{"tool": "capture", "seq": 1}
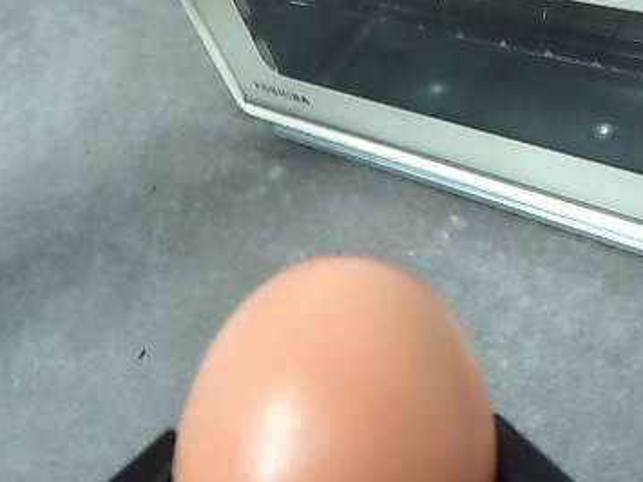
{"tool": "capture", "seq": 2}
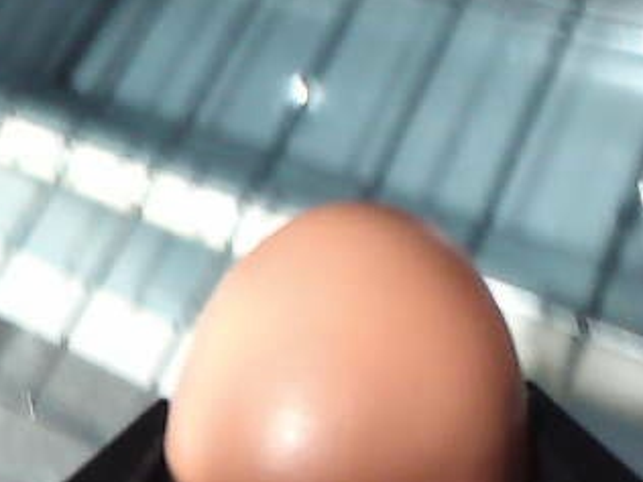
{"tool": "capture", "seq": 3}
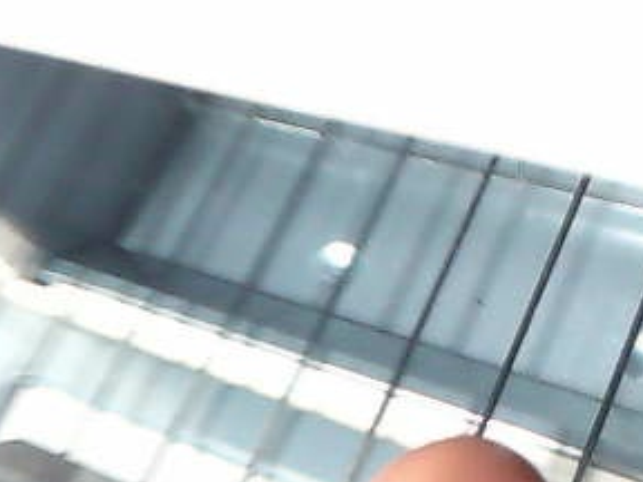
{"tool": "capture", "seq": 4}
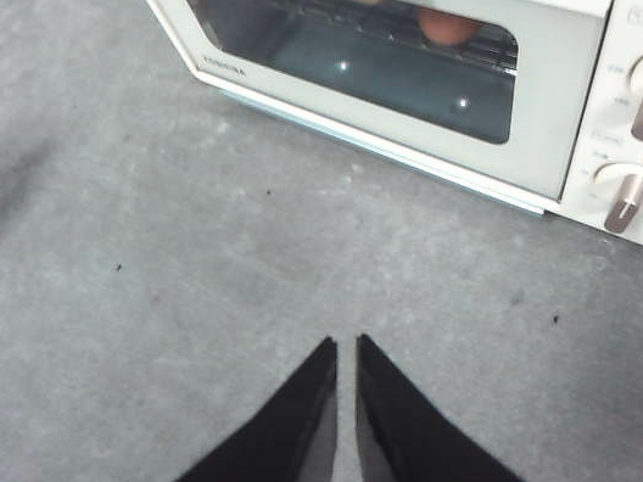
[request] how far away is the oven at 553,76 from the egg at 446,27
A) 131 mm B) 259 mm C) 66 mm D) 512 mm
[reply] C
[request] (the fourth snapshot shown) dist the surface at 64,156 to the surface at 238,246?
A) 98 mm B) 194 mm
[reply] B
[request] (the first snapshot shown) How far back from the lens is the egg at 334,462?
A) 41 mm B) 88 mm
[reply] B
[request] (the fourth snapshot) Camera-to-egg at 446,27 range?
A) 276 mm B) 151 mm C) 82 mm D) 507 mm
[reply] A
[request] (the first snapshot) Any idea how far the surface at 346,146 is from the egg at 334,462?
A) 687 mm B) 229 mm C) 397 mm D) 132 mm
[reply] C
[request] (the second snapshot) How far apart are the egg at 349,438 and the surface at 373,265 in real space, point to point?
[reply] 20 mm.
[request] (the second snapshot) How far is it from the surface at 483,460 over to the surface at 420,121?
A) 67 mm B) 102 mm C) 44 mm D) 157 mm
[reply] D
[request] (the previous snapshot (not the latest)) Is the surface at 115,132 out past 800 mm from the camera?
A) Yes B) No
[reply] B
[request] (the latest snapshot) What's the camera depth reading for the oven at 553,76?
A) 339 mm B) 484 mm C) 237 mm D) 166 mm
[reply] C
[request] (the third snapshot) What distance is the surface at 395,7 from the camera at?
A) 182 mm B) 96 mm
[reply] B
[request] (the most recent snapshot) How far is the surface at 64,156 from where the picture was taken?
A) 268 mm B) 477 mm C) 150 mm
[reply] B
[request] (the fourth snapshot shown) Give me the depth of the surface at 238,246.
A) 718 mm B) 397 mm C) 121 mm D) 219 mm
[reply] B
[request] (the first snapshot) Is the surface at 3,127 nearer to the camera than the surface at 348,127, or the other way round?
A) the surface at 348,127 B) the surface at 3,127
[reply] A
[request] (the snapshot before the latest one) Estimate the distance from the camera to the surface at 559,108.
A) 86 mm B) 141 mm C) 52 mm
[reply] A
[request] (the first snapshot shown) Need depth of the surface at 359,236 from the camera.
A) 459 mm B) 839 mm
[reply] A
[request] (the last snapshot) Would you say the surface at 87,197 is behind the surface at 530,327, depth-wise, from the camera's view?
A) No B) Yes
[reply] B
